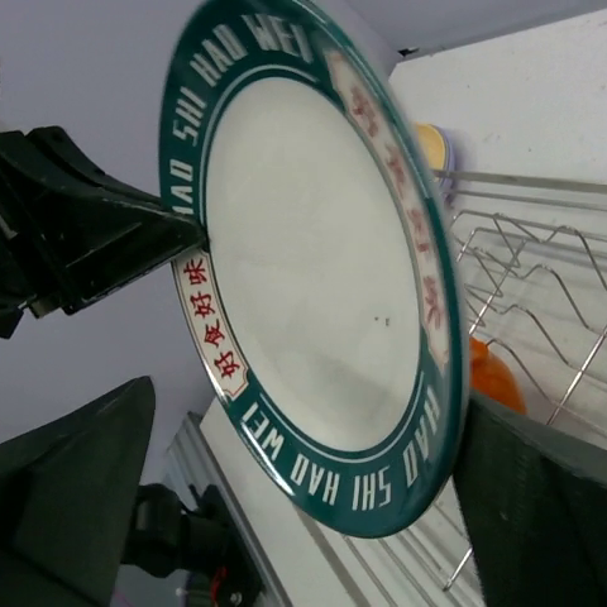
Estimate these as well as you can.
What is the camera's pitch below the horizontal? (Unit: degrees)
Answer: 30 degrees.
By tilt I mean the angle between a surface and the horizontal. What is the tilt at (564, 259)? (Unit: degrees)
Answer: 1 degree.
